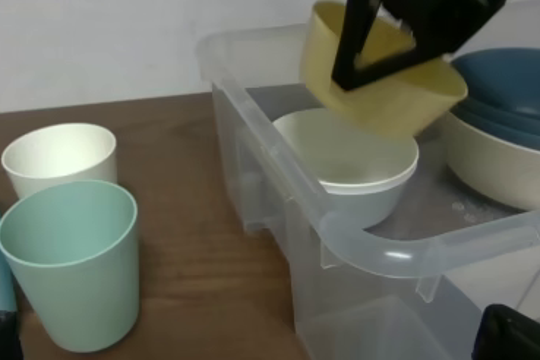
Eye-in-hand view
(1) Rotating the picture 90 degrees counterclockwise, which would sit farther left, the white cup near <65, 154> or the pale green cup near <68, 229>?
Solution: the white cup
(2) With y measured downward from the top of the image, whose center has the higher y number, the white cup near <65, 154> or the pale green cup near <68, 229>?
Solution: the pale green cup
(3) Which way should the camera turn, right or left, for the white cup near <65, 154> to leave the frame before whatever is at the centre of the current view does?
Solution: right
